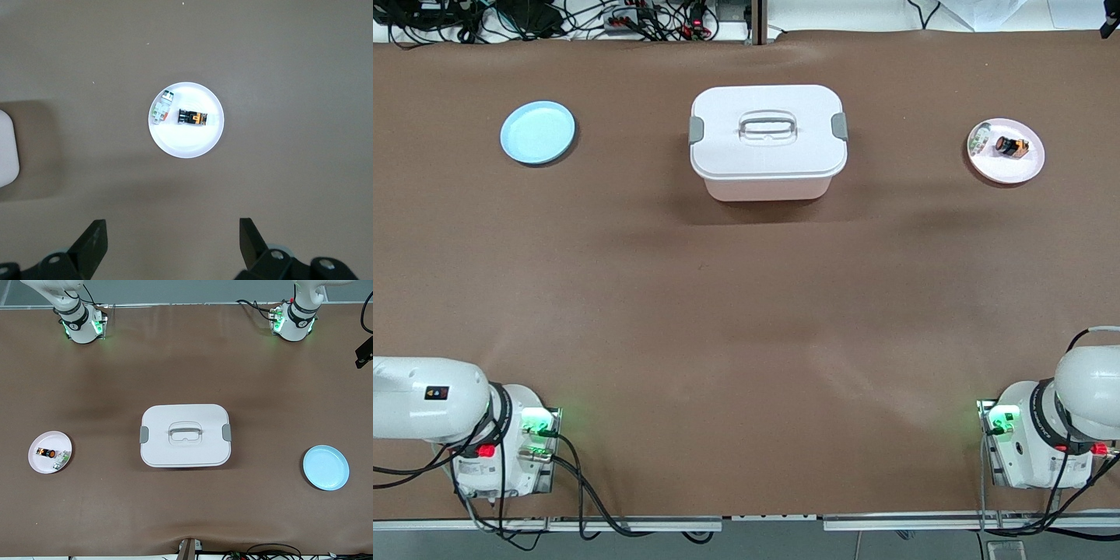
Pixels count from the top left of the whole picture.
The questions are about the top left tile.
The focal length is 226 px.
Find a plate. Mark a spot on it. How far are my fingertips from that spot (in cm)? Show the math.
Where the fingertips would meet: at (172, 223), depth ~ 16.4 cm
Plate: at (185, 146), depth ~ 57.0 cm
Forward = object depth - fingertip depth = 57.0 - 16.4 = 40.6 cm
Right of the fingertips ~ 0.4 cm
Down from the fingertips ~ -4.5 cm
Distance = sqrt(forward**2 + right**2 + down**2) = sqrt(40.6**2 + 0.4**2 + (-4.5)**2) = 40.9 cm
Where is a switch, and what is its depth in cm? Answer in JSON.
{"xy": [192, 118], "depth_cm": 52.8}
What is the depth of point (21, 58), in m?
0.564
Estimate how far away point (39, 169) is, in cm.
58.6
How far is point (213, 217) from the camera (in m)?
0.584
